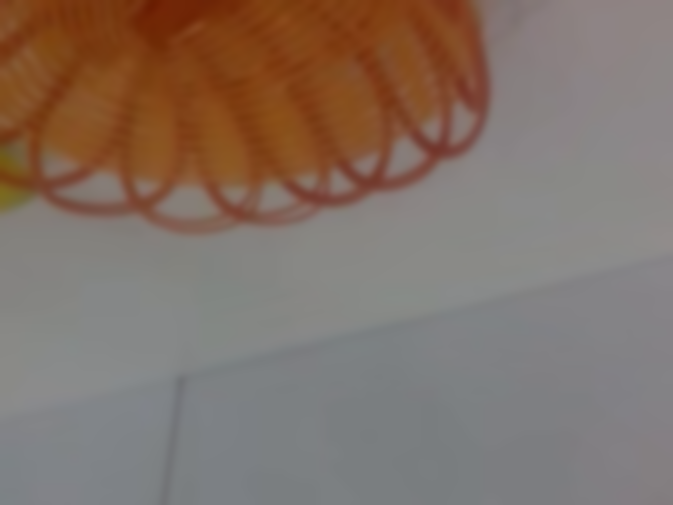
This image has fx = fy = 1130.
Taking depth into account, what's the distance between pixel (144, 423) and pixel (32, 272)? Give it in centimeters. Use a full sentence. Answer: Taking depth into account, pixel (144, 423) and pixel (32, 272) are 19.1 centimetres apart.
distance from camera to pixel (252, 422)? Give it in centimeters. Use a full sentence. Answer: Relative to the camera, pixel (252, 422) sits at a depth of 66.6 centimetres.
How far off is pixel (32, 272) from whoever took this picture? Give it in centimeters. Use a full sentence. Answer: Looking through the camera, pixel (32, 272) is about 58.4 centimetres away.
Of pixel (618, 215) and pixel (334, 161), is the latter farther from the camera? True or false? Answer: false
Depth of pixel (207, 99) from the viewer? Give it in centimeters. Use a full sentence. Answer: The camera depth at pixel (207, 99) is 37.8 centimetres.
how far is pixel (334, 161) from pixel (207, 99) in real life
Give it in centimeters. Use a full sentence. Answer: From pixel (207, 99) to pixel (334, 161) it is 4.6 centimetres.
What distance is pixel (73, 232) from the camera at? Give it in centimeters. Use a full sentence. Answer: The distance between the camera and pixel (73, 232) comes out to 53.2 centimetres.
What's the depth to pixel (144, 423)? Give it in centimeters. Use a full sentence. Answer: From the viewpoint of this photo, pixel (144, 423) is 74.4 centimetres away.
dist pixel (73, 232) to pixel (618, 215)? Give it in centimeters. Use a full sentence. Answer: The Euclidean distance from pixel (73, 232) to pixel (618, 215) measures 24.4 centimetres.
